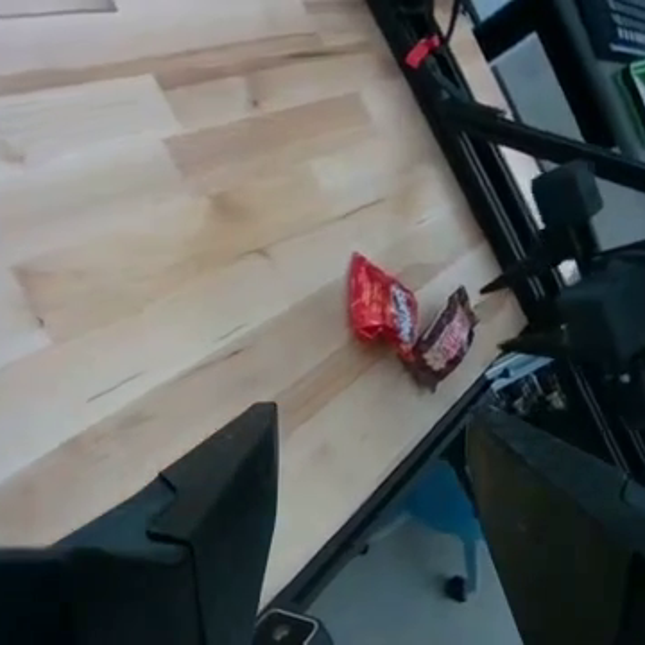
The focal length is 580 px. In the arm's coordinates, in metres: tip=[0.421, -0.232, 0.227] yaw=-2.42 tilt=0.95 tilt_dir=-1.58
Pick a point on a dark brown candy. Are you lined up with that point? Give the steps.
Dark brown candy: pixel (443, 346)
Spot straight below the gripper: (14, 477)
Offset right in the picture ≈ 0.293 m
Offset up in the picture ≈ 0.111 m
Picture right, in the arm's axes = (cos(yaw), sin(yaw)) = (cos(-2.42), sin(-2.42)) = (-0.751, -0.661)
Picture up, in the arm's axes = (-sin(yaw), cos(yaw)) = (0.661, -0.751)
Move = offset right × picture right + offset up × picture up = 0.293 × (-0.751, -0.661) + 0.111 × (0.661, -0.751) = (-0.147, -0.277) m
Target = tip + move = (0.421, -0.232) + (-0.147, -0.277) = (0.274, -0.509) m
Length of the move = √((-0.147)² + (-0.277)²) = 0.314 m
Lined up (within 0.02 m)? 0.314 ≥ 0.02, so no
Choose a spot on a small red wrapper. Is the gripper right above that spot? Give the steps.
Small red wrapper: pixel (382, 303)
Spot straight below the gripper: (14, 477)
Offset right in the picture ≈ 0.234 m
Offset up in the picture ≈ 0.136 m
Picture right, in the arm's axes = (cos(yaw), sin(yaw)) = (cos(-2.42), sin(-2.42)) = (-0.751, -0.661)
Picture up, in the arm's axes = (-sin(yaw), cos(yaw)) = (0.661, -0.751)
Move = offset right × picture right + offset up × picture up = 0.234 × (-0.751, -0.661) + 0.136 × (0.661, -0.751) = (-0.086, -0.257) m
Target = tip + move = (0.421, -0.232) + (-0.086, -0.257) = (0.335, -0.489) m
Length of the move = √((-0.086)² + (-0.257)²) = 0.271 m
Lined up (within 0.02 m)? 0.271 ≥ 0.02, so no
